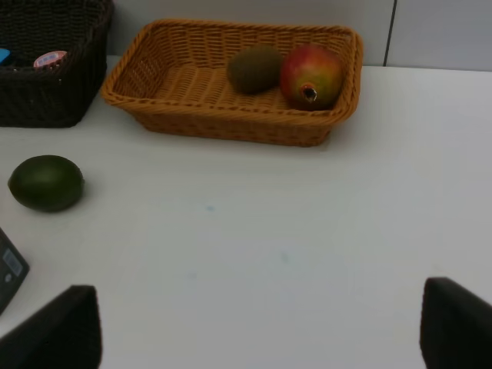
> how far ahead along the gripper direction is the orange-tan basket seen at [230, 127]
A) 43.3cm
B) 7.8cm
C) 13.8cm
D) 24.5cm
A
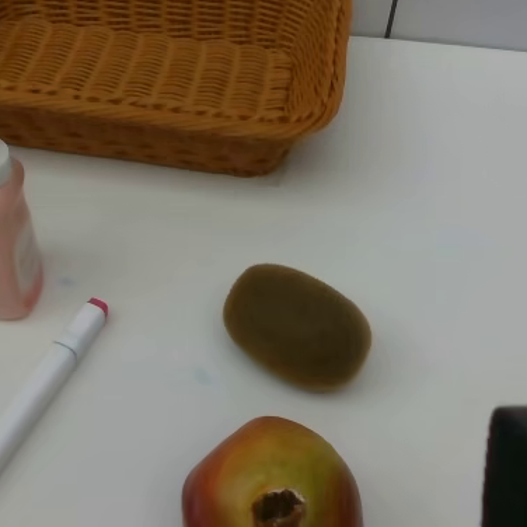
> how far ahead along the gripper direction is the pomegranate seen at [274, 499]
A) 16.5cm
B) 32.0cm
A
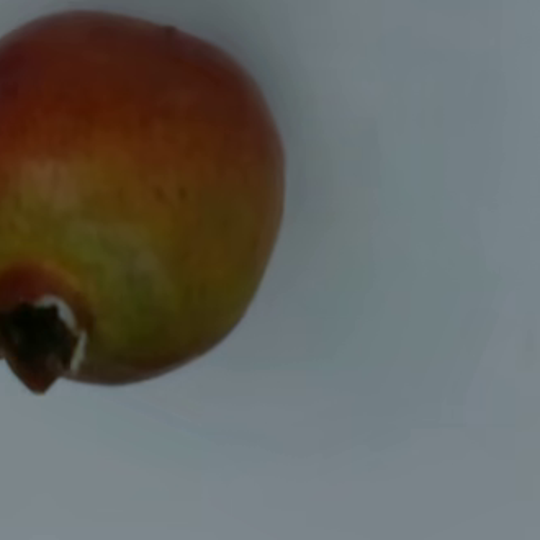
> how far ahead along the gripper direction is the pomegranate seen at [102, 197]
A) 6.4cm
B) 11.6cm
A
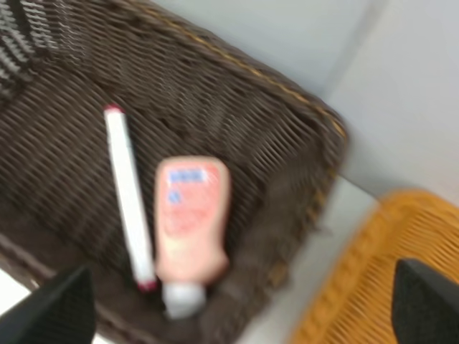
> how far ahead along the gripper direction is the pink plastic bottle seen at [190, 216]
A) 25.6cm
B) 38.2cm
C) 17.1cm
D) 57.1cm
C
